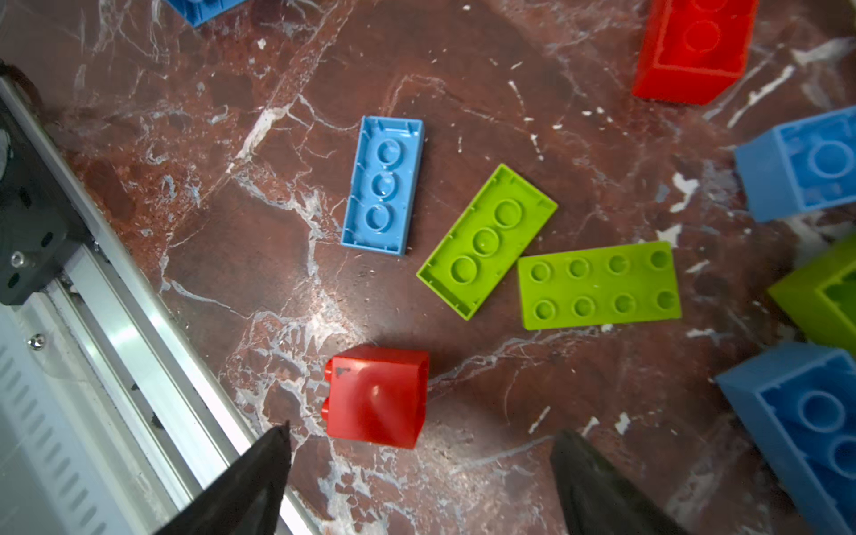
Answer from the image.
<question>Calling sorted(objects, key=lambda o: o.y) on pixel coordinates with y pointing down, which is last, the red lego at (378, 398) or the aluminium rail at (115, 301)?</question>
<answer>The red lego</answer>
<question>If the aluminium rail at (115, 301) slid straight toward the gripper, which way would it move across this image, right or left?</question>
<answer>Right</answer>
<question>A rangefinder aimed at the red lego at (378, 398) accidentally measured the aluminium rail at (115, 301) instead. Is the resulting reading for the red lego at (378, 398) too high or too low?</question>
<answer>Too high</answer>
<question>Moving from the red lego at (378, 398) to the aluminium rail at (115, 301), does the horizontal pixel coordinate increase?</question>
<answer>No</answer>
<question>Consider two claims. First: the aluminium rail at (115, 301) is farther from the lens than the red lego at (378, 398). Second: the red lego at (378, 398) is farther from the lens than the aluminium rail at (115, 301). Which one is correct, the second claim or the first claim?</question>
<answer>The first claim</answer>
